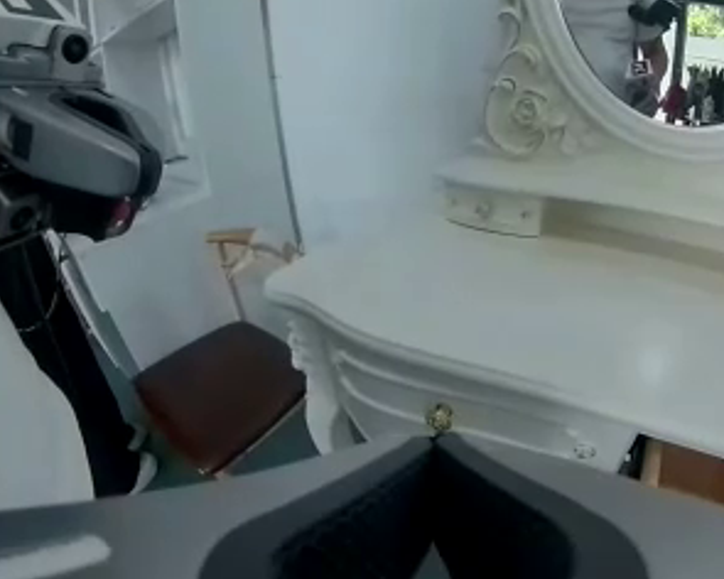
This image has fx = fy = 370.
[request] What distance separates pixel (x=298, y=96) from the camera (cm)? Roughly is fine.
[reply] about 96 centimeters
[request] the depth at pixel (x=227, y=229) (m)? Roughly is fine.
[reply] about 1.04 meters
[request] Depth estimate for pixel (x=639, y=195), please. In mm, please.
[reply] about 433 millimeters
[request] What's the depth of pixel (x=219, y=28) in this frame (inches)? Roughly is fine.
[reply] about 33 inches
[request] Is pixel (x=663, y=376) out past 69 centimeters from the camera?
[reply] no
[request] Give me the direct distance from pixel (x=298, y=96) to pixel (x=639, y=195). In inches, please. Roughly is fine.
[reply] about 35 inches
